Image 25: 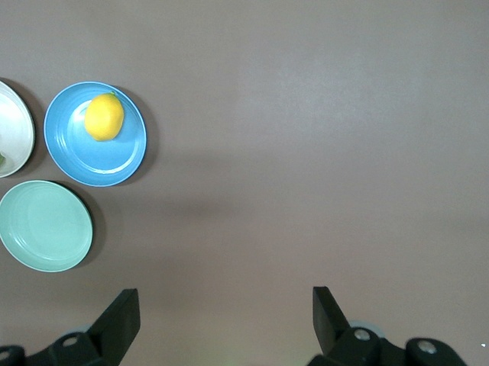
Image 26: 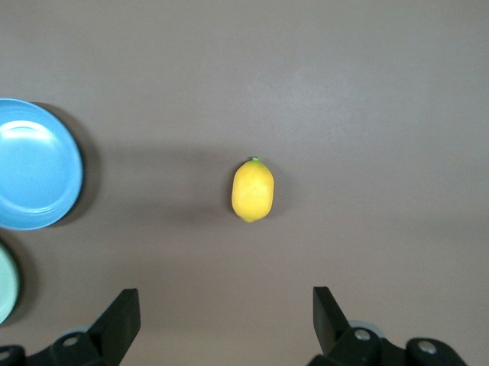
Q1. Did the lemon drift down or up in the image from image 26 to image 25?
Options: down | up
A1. up

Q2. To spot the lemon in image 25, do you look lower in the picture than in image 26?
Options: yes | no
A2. no

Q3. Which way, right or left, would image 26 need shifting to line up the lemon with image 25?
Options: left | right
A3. left

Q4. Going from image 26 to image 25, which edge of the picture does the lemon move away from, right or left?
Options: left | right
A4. right

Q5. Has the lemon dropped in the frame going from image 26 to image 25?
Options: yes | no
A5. no

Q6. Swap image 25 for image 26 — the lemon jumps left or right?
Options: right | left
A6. right

